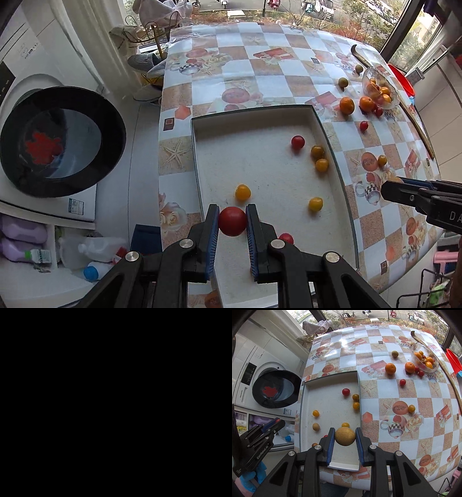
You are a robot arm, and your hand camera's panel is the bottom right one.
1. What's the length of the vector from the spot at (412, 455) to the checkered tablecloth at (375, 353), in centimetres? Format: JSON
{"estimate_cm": 38.3}
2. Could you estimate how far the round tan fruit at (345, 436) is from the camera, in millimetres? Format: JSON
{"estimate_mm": 105}
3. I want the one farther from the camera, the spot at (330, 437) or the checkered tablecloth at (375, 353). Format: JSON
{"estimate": "checkered tablecloth at (375, 353)"}
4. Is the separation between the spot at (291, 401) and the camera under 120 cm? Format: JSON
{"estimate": true}
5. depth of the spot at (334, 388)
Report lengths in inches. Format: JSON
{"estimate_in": 11.9}
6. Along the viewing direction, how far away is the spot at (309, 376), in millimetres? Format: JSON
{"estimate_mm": 365}
